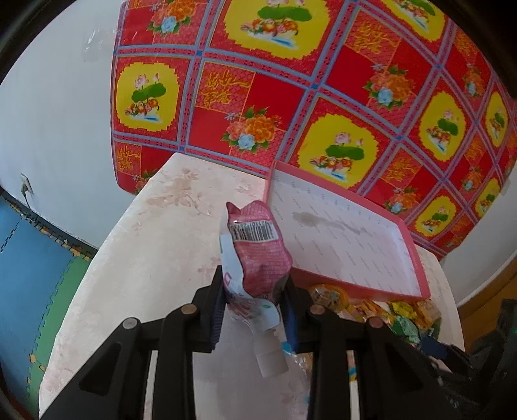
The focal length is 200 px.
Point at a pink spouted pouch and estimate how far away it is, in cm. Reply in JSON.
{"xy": [257, 261], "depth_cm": 9.2}
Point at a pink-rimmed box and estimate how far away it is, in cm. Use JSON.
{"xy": [342, 239], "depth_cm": 24.9}
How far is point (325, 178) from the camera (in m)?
0.284
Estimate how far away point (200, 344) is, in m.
0.065
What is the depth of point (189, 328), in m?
0.070
